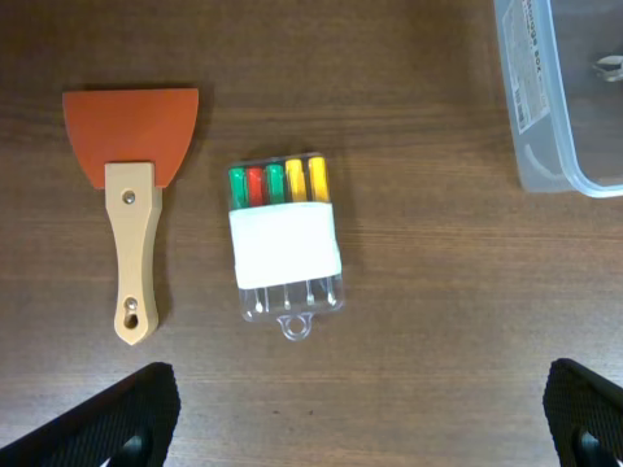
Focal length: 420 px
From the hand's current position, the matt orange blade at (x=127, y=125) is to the left.
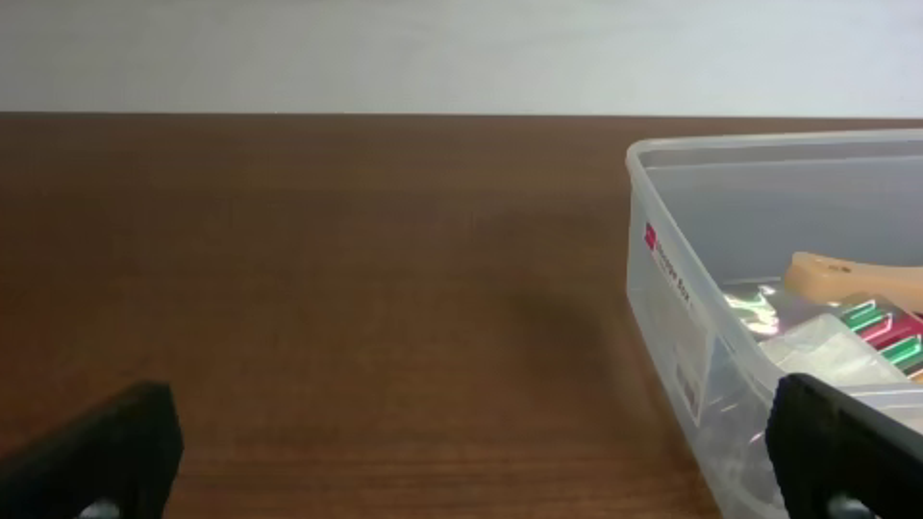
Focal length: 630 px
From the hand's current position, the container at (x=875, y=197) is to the right.
